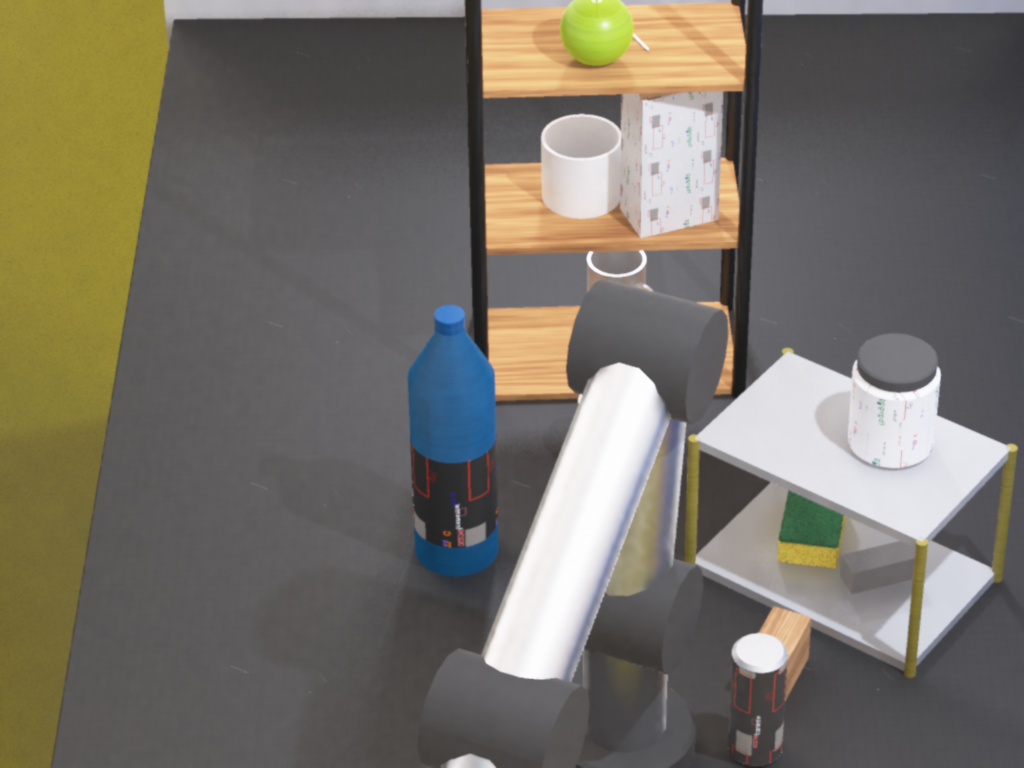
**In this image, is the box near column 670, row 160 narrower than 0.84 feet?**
yes

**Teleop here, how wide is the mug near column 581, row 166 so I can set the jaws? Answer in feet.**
about 0.3 feet

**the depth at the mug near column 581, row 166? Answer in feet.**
about 11.0 feet

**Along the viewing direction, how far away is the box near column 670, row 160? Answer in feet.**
about 10.9 feet

